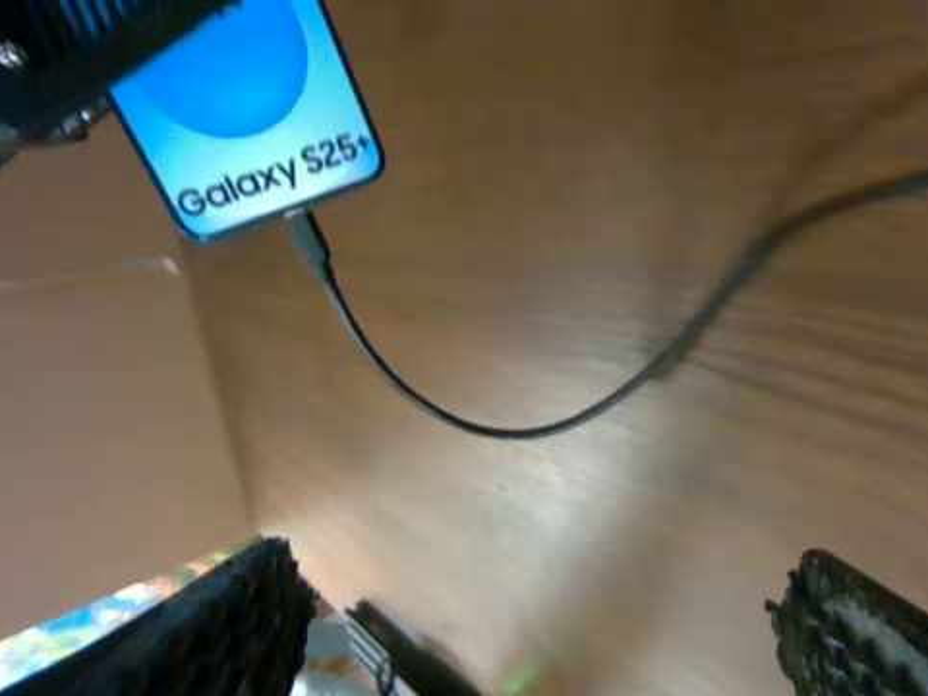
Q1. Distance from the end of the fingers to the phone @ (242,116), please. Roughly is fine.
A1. Estimated at 18 cm.

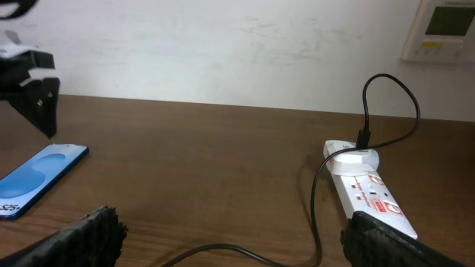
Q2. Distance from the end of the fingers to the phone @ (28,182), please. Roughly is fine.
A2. Estimated at 38 cm.

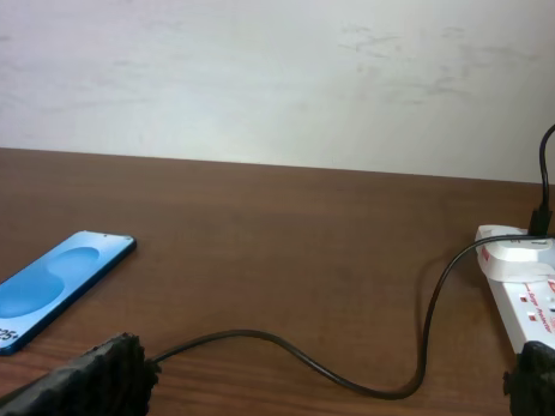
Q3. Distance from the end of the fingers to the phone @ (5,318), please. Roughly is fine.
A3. Estimated at 35 cm.

